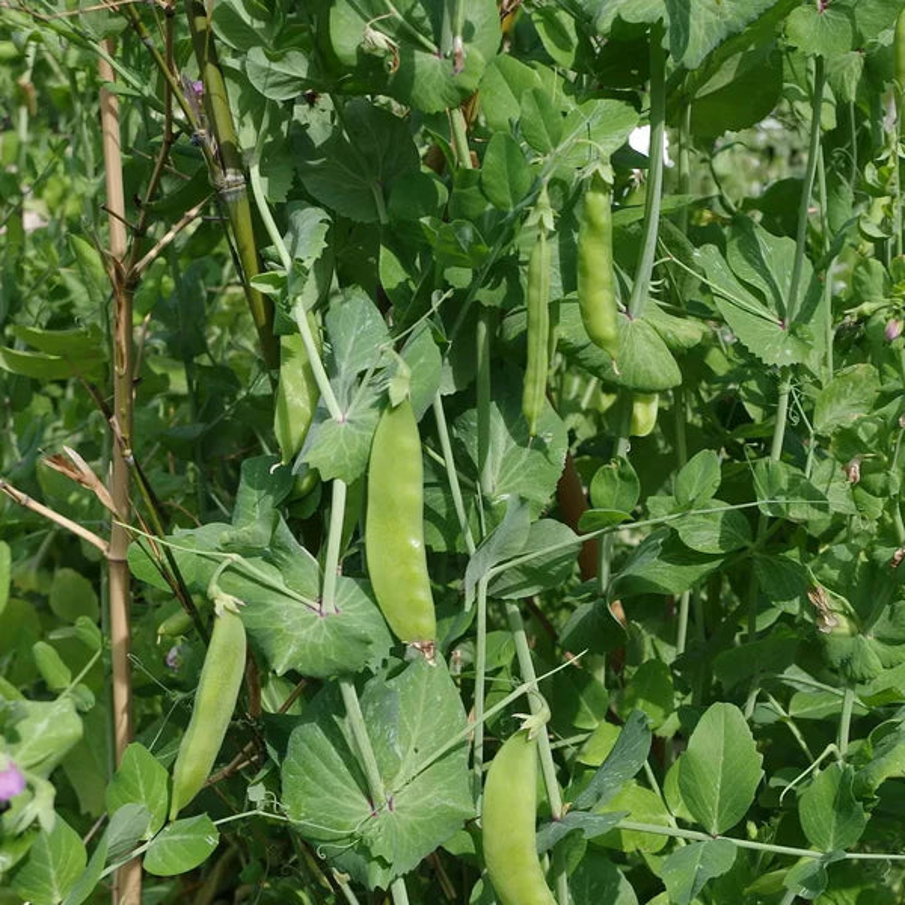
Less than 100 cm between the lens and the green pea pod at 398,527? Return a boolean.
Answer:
true
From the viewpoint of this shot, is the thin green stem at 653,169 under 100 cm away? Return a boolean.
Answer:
true
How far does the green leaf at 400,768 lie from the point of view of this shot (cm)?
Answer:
66.8 cm
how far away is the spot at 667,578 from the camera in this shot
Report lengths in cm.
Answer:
70.7 cm
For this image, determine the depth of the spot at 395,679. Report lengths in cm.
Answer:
67.3 cm
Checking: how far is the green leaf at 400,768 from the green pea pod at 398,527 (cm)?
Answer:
8.6 cm
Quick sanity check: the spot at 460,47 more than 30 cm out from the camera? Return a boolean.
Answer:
true
